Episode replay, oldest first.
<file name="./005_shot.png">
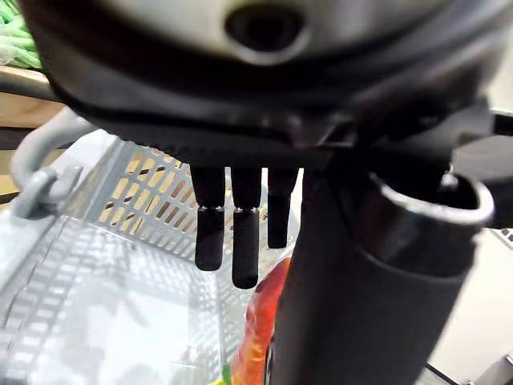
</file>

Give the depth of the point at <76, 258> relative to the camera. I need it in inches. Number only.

11.8

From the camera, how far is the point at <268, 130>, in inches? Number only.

2.1

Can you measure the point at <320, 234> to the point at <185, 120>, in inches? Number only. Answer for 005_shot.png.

1.7

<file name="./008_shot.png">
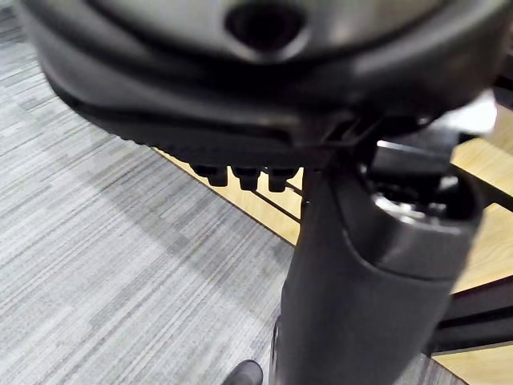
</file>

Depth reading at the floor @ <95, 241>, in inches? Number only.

25.4

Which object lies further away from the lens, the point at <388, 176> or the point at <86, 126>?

point at <86, 126>

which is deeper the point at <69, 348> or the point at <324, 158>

point at <69, 348>

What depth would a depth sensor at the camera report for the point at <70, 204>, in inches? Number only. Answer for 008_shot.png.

27.4

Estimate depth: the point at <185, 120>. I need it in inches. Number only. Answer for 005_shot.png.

2.1

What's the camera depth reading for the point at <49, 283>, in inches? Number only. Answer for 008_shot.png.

22.8

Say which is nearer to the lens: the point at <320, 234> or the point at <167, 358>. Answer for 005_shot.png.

point at <320, 234>

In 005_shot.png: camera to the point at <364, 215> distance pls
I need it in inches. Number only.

2.0

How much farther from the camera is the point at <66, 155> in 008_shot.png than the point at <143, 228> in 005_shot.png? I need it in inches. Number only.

16.8

